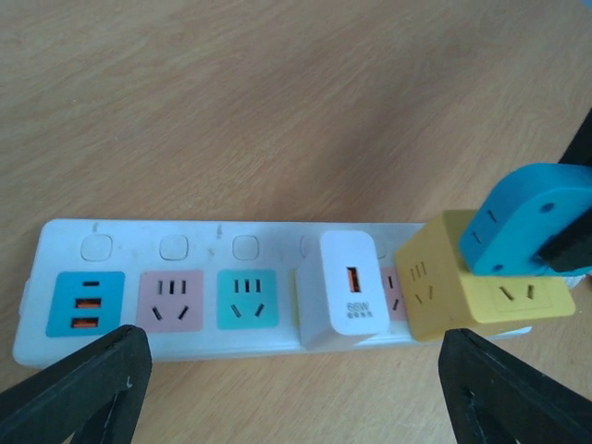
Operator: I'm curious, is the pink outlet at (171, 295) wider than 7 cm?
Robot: Nope
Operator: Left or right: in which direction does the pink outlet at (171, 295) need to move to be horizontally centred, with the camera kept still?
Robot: Right
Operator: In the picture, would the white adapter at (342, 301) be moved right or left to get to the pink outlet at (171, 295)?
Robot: Left
